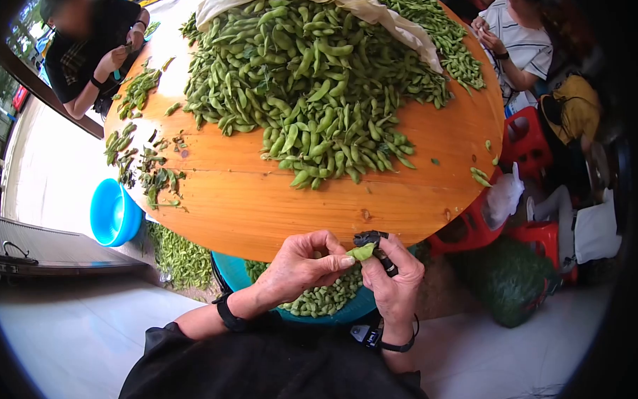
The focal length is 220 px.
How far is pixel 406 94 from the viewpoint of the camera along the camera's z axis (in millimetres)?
366

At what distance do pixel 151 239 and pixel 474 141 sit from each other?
58.21 inches

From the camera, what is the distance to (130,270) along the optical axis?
784mm

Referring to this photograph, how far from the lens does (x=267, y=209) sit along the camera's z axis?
32.2cm

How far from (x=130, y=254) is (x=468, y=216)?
70.26 inches

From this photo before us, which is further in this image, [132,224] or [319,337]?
[132,224]

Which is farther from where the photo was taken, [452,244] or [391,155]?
[452,244]

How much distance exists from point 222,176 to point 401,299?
316mm

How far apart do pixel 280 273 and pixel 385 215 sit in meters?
0.186

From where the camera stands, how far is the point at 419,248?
110.0 cm

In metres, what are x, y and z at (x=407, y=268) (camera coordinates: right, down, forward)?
(0.107, 0.083, 0.235)

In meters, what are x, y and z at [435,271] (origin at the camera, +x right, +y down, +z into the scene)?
(0.694, 0.433, 1.101)

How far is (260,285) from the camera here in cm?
24.2

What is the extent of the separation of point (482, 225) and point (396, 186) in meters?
0.624

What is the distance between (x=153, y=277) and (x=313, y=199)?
1.200 metres

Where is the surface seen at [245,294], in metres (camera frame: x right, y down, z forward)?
(-0.091, 0.122, 0.246)

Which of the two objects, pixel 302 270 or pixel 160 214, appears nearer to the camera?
pixel 302 270

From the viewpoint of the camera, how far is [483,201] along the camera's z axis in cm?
66.0

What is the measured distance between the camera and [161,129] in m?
0.334

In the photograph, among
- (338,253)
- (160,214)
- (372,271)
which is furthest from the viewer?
(160,214)

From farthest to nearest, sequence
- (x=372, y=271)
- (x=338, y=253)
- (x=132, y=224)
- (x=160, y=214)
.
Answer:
(x=132, y=224)
(x=160, y=214)
(x=338, y=253)
(x=372, y=271)

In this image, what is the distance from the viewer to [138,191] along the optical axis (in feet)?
1.014

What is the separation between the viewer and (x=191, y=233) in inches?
11.99
